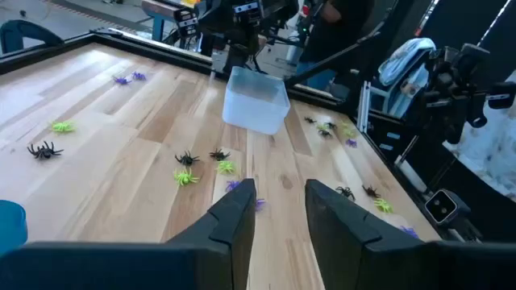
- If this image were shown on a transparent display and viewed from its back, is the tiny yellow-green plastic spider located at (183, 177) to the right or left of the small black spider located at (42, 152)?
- left
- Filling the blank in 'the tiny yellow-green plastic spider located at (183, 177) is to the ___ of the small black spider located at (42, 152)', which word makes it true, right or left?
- right
